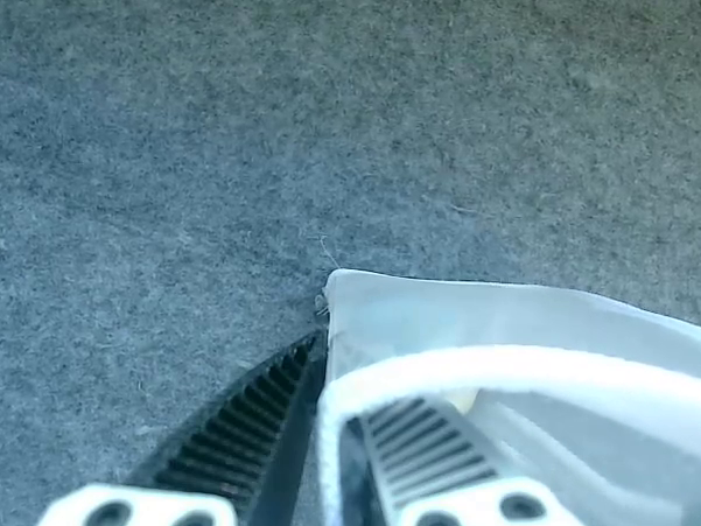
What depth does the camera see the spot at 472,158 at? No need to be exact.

That's 25 cm.

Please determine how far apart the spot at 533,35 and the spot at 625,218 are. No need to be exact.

Best guess: 10 cm.

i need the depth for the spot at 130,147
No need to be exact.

Roughly 23 cm from the viewpoint.

